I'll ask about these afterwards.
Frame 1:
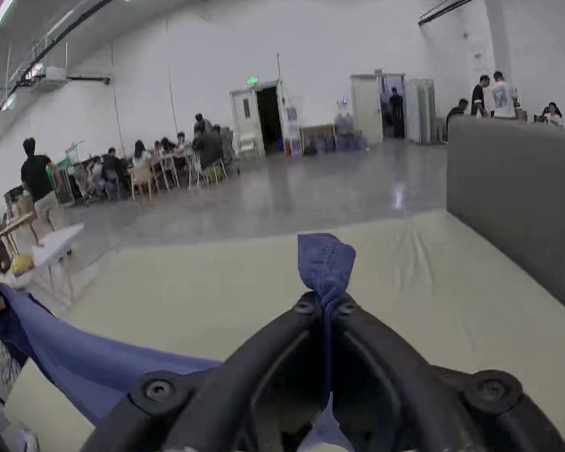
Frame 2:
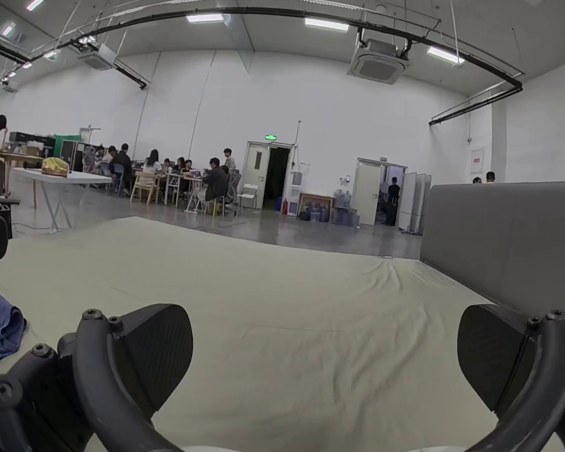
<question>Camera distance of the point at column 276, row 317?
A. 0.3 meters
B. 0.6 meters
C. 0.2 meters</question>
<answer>B.</answer>
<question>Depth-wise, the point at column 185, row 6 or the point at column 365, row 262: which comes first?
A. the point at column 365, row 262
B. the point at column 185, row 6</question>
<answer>A.</answer>
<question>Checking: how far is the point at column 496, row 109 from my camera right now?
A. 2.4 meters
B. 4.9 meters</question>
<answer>B.</answer>
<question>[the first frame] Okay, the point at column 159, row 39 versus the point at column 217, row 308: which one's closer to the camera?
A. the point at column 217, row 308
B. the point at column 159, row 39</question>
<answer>A.</answer>
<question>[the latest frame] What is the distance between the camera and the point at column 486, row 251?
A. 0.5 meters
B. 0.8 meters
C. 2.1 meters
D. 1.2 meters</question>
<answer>B.</answer>
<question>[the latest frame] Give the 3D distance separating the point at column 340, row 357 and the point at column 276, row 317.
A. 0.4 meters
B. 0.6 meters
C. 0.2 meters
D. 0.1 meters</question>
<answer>C.</answer>
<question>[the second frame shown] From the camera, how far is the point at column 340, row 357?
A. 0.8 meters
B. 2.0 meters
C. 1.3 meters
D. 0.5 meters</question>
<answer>D.</answer>
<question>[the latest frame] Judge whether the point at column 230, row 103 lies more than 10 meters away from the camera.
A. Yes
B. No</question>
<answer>B.</answer>
